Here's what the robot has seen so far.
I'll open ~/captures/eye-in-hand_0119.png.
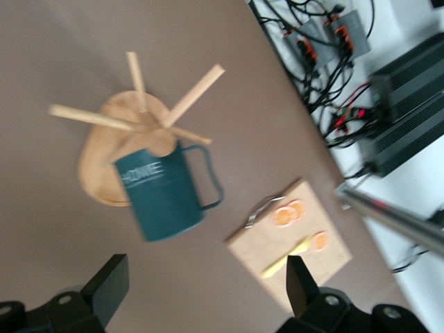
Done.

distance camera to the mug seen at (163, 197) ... 11in
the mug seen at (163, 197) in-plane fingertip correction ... 2in left / 1in up
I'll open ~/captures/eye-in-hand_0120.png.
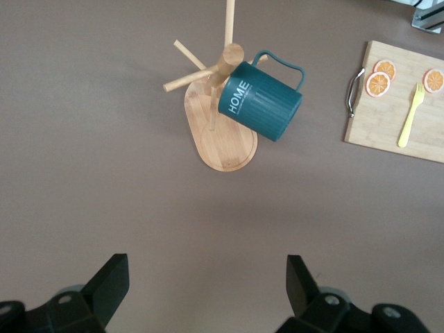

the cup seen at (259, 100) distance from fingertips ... 10in
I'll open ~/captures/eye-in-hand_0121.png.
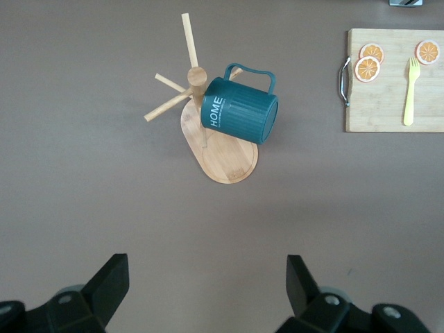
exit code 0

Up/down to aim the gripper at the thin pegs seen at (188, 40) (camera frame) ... up
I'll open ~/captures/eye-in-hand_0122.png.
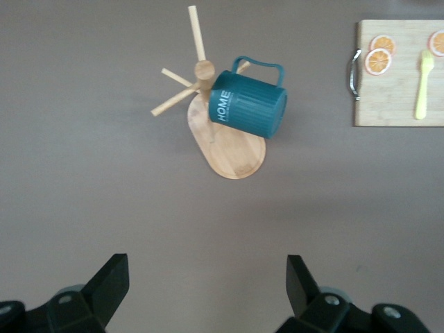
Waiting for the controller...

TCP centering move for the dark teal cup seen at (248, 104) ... 2in right / 5in up
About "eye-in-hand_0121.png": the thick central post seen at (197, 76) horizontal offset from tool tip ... 1in left
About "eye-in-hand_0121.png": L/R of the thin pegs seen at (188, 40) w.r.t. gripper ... left
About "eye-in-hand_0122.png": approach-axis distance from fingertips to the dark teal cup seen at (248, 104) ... 9in
